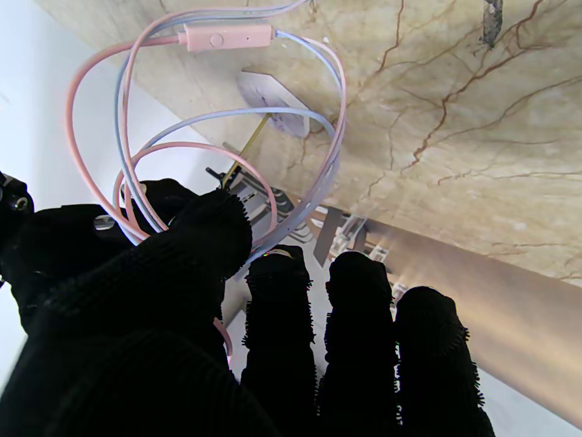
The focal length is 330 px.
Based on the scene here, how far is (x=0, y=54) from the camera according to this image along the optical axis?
1131 mm

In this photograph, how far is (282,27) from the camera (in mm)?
257

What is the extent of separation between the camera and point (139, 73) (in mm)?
637

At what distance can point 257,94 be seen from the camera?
1.202ft

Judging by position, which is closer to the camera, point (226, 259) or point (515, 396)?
point (226, 259)

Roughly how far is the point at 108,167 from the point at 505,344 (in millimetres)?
1516

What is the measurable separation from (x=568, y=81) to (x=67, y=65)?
60.53 inches

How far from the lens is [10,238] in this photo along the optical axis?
184 mm

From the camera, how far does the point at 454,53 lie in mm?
188

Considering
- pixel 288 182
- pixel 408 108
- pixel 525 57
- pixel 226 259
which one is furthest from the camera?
pixel 288 182

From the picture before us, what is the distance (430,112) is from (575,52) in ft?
0.325

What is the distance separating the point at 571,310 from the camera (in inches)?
14.93

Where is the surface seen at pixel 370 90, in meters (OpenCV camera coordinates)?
(0.062, -0.100, 0.264)

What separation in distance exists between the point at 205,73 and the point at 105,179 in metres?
1.225

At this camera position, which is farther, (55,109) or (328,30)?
(55,109)

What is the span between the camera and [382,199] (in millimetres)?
478

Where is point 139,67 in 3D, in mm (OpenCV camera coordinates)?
(-274, -271, 601)

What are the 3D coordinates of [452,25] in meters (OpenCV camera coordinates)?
(0.083, -0.099, 0.174)

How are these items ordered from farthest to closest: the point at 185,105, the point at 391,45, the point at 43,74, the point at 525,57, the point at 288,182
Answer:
the point at 43,74 > the point at 288,182 > the point at 185,105 > the point at 391,45 > the point at 525,57

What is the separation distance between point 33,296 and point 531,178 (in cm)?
32.5

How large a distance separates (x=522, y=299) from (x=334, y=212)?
408 millimetres

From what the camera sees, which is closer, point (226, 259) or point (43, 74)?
point (226, 259)

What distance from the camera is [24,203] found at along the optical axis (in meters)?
0.199
